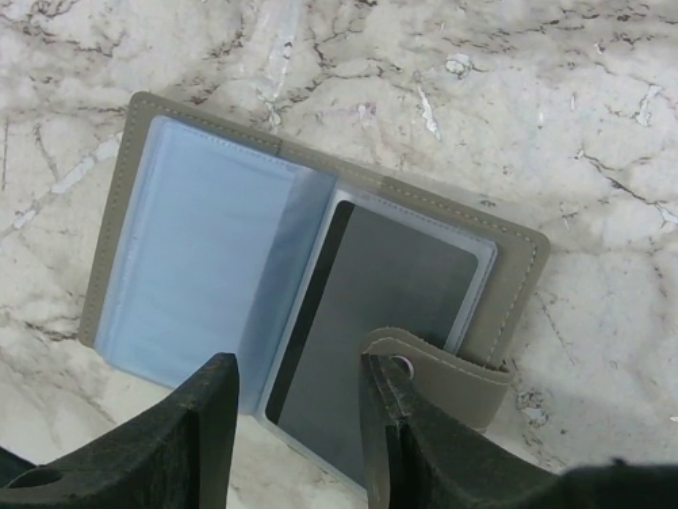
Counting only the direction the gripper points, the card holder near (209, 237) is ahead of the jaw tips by 68 mm.
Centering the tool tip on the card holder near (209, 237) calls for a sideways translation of 34 mm to the left.
